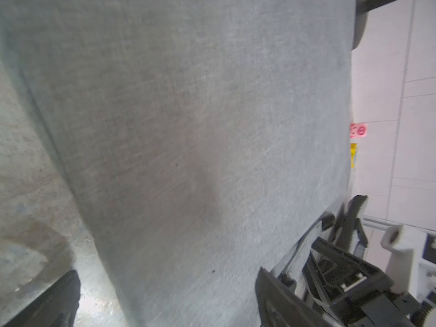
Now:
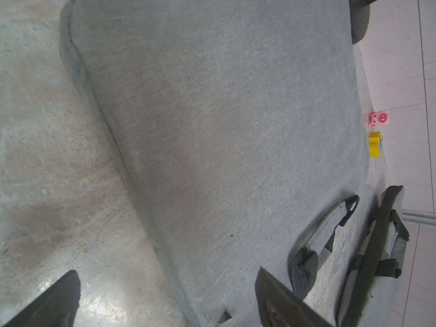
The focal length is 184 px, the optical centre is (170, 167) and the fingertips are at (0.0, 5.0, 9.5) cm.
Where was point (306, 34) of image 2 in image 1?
[318, 40]
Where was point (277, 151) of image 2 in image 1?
[276, 172]
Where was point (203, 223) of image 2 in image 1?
[182, 262]
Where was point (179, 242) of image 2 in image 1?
[148, 291]
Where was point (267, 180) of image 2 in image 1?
[261, 206]
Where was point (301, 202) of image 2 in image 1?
[291, 229]
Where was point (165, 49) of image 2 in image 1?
[150, 22]
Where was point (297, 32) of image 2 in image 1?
[310, 35]
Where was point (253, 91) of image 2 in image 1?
[257, 98]
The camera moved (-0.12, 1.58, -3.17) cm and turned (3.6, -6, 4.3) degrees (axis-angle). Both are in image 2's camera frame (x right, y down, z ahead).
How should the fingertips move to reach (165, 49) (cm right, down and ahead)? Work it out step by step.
Match in image 1: (150, 22)
Lens distortion: small
Corrected for the turn = (150, 22) rotated by (-3.6, 6, -4.3) degrees = (160, 42)
Shift in y = 42 - 49 = -7 px, too small to triangulate
Depth ≈ 11.3 cm
Right of the camera ≈ -0.3 cm
Down from the camera ≈ -6.8 cm
Offset = (right, down, depth) - fingertips = (-0.3, -6.8, 11.3) - (0.0, 5.0, 9.5) = (-0.3, -11.8, 1.8) cm
If I closed now, would that point be between the fingertips? no
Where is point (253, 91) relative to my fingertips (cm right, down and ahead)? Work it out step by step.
Match in image 1: (257, 98)
Lens distortion: small
Corrected for the turn = (257, 98) rotated by (-3.6, 6, -4.3) degrees = (274, 100)
Shift in x = 274 - 253 = 21 px
Pixels from centre = 274 - 170 = 104 px
Depth = (focal length * move right - pixels from centre * move ahead) / shift = (184 * (-0.12) - 104 * (-3.17)) / 21 = (-22.08 - (-329.68)) / 21 = 307.6 / 21 = 14.6 cm
Right of the camera ≈ 6.6 cm
Down from the camera ≈ -5.7 cm
Offset = (right, down, depth) - fingertips = (6.6, -5.7, 14.6) - (0.0, 5.0, 9.5) = (6.6, -10.7, 5.1) cm
If I closed now, would that point be between the fingertips? no
